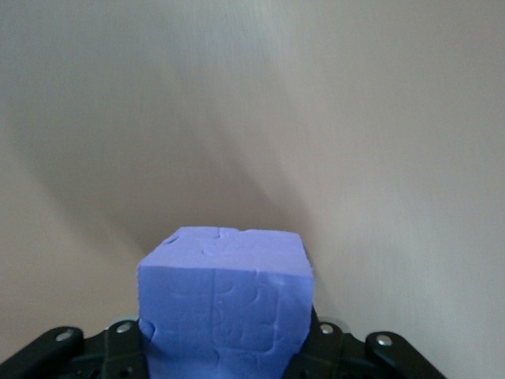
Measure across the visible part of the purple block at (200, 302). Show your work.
Real size ≈ 5.7 cm
Opposite edges: (140, 302), (311, 302)
Size in pixels = 311 − 140 = 171 px
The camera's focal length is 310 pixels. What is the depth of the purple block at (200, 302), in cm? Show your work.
Depth = focal length × real size / size in pixels = 310 × 5.7 / 171 = 10.3 cm
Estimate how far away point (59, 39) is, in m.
0.173
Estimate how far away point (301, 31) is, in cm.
16.0
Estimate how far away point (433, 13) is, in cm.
15.3
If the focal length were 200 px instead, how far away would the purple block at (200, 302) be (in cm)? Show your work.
Depth = focal length × real size / size in pixels = 200 × 5.7 / 171 = 6.7 cm
